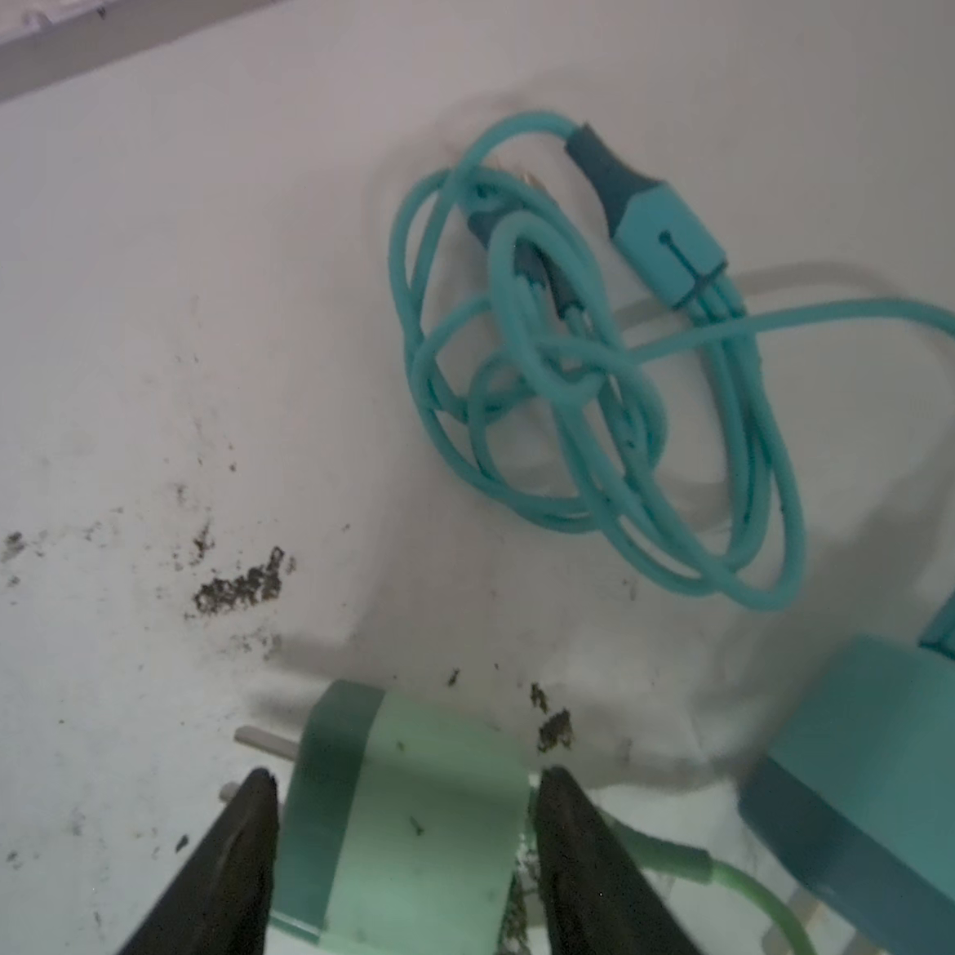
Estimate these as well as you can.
To centre the round teal charger in the photo, should the round teal charger be slid right or left, as seen from the camera?
left

If a caption for this image read 'the light green plug is on the right, the round teal charger is on the left', would the caption contain an error?
yes

